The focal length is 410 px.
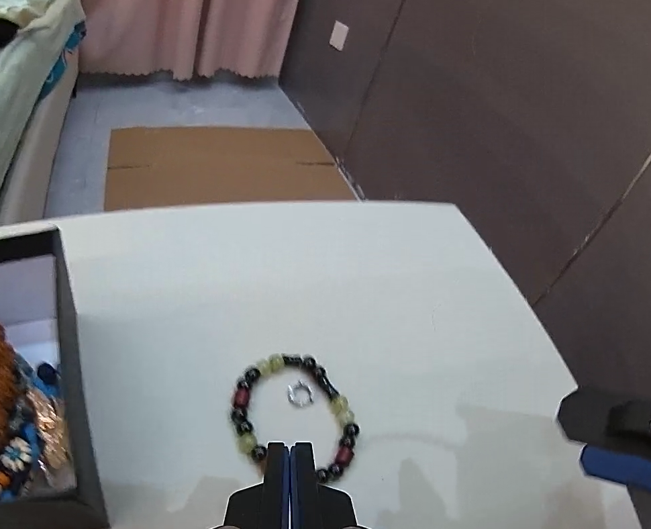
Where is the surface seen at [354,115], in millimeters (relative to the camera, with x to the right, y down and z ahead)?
(91, -444, 1167)

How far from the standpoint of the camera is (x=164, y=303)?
0.209 metres

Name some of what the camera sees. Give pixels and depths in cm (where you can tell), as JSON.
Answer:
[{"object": "small silver ring", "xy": [300, 395]}, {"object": "white tabletop", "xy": [416, 298], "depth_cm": 26.6}, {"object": "black box", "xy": [75, 390]}]

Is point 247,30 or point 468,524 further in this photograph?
point 247,30

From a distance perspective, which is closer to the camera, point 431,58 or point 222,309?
point 222,309

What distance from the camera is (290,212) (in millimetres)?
293

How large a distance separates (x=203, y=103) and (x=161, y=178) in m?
0.534

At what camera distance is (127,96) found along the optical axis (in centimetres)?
132.4

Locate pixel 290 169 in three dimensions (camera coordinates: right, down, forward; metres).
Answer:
(-0.097, -0.277, 1.177)

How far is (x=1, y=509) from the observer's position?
2.97 inches

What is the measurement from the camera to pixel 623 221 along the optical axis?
501mm

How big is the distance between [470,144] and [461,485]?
74.0 centimetres

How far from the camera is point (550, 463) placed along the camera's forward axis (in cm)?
20.3

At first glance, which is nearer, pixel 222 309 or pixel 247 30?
pixel 222 309

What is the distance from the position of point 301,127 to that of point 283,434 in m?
1.367

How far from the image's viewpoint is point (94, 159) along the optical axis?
1004mm

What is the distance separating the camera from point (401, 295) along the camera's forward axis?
26.4 centimetres

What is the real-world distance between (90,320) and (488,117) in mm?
773
